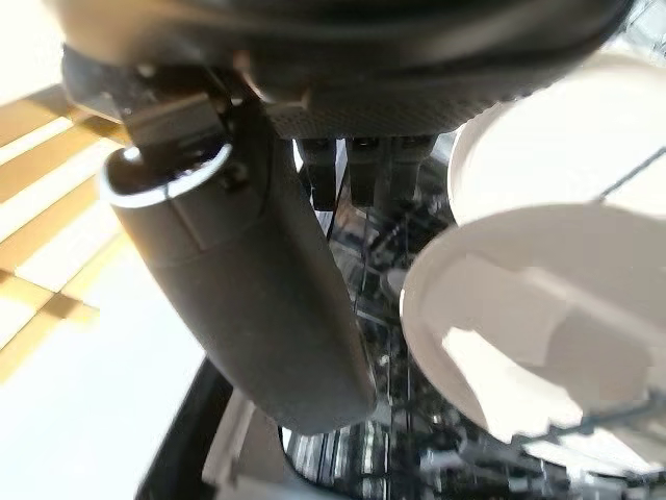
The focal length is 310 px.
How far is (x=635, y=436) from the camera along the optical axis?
0.181m

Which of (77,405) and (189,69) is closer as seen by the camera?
(189,69)

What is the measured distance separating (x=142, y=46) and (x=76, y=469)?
0.139 m

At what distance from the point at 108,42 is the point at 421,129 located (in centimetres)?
6.2

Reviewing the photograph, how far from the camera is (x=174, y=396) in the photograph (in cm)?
12.3

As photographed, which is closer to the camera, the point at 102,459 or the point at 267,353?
the point at 267,353

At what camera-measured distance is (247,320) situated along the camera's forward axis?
0.062 metres

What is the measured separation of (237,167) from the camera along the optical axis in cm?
4.8

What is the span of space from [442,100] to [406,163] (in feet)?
0.218

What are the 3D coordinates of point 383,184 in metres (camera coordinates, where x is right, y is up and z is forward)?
(0.022, 0.033, 0.138)

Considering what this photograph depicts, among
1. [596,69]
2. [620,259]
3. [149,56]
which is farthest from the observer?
[596,69]

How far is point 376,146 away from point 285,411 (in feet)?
0.313

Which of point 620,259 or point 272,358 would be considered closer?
point 272,358

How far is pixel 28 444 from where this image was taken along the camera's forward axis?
129mm

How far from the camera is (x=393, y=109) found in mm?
65

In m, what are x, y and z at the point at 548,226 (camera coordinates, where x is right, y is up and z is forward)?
(0.123, 0.019, 0.179)

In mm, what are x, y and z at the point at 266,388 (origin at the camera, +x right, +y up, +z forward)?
(-16, -31, 77)

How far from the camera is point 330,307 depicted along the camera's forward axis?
0.232ft

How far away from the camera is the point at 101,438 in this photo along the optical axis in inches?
4.52

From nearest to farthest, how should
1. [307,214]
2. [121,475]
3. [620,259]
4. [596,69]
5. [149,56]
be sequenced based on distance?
[149,56]
[307,214]
[121,475]
[620,259]
[596,69]

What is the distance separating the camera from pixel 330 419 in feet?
0.322

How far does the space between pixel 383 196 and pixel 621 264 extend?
0.146 metres

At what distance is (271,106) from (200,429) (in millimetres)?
116
